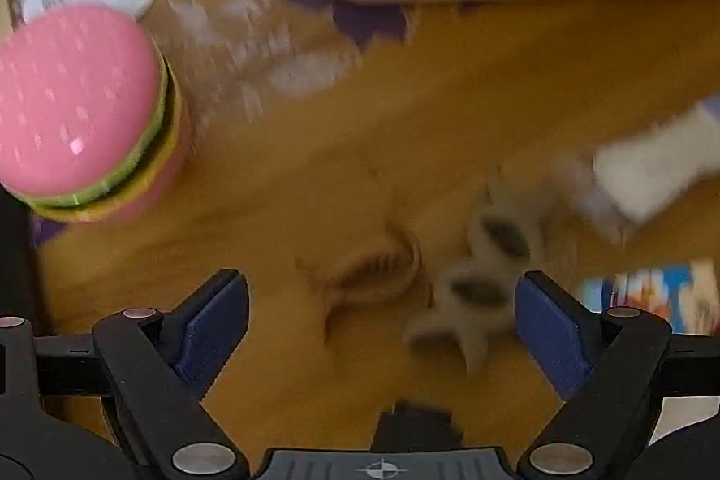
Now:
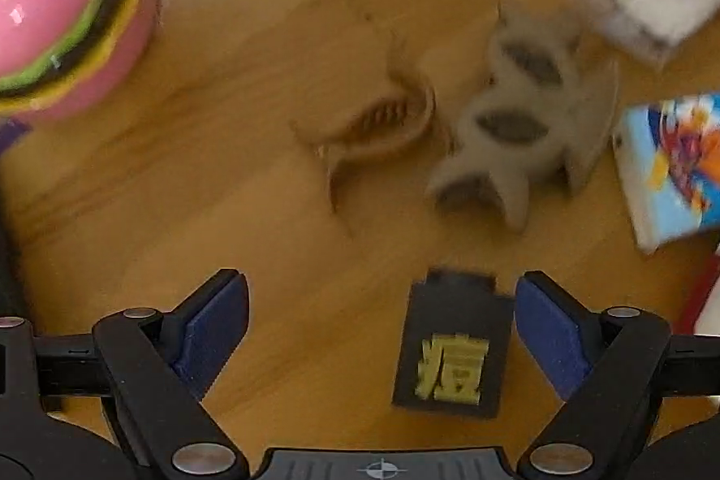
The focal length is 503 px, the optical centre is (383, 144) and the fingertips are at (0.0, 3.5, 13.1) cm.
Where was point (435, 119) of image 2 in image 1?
[419, 275]
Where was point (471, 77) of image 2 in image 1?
[452, 244]
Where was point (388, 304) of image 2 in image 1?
[360, 426]
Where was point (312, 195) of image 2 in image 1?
[308, 322]
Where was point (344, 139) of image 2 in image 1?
[341, 284]
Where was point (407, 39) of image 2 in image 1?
[407, 196]
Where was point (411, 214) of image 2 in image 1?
[389, 355]
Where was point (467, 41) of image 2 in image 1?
[457, 207]
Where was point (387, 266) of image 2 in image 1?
[363, 395]
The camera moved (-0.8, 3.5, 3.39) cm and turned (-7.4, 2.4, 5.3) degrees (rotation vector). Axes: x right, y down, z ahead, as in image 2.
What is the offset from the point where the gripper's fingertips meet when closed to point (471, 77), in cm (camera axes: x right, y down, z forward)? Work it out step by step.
Match in image 1: (452, 244)
Lens distortion: small
Without the rotation = (452, 244) rotated by (7.4, -2.4, -5.3) degrees = (435, 172)
Disparity in y = 172 − 77 = 95 px
Pixels from centre = 172 − 144 = 28 px
Depth = (focal length × move down − pixels from centre × move ahead) ÷ disparity = (503 × 3.5 − 28 × 3.39) ÷ 95 = (1760.5 − 94.92) ÷ 95 = 1665.58 ÷ 95 = 17.5 cm
Right of the camera = (x − centre x) × depth ÷ focal length = (471 − 383) × 17.5 ÷ 503 = 3.1 cm
Down from the camera = (y − centre y) × depth ÷ focal length = (77 − 144) × 17.5 ÷ 503 = -2.3 cm
From the fingertips = (right, down, depth) − fingertips = (3.1, -2.3, 17.5) − (0.0, 3.5, 13.1) = (3.1, -5.8, 4.4) cm
Between the fingers? no
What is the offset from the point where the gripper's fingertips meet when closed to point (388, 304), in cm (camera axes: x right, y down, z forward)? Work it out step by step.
Match in image 1: (360, 426)
Lens distortion: too large to triangulate
Depth ≈ 15.2 cm
Right of the camera ≈ 0.2 cm
Down from the camera ≈ 5.0 cm
From the fingertips = (right, down, depth) − fingertips = (0.2, 5.0, 15.2) − (0.0, 3.5, 13.1) = (0.2, 1.5, 2.1) cm
Between the fingers? no
